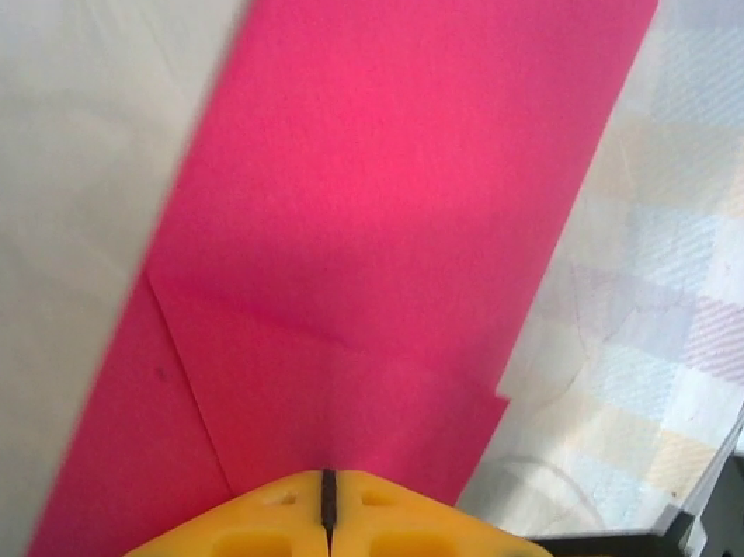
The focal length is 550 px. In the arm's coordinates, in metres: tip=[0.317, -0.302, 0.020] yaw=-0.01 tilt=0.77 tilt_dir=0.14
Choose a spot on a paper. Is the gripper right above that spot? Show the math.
Paper: pixel (403, 164)
Spot straight below the gripper: (319, 494)
Gap right in the picture ~ 0.016 m
Gap up in the picture ~ 0.054 m
Picture right, in the arm's axes = (cos(yaw), sin(yaw)) = (cos(-0.01), sin(-0.01)) = (1.000, -0.010)
Picture up, in the arm's axes = (-sin(yaw), cos(yaw)) = (0.010, 1.000)
Move = gap right * picture right + gap up * picture up = 0.016 * (1.000, -0.010) + 0.054 * (0.010, 1.000) = (0.017, 0.054) m
Goal = tip + move = (0.317, -0.302) + (0.017, 0.054) = (0.334, -0.248) m
Distance to move = sqrt(0.017**2 + 0.054**2) = 0.057 m
Lined up (within 0.02 m)? 0.057 >= 0.02, so no
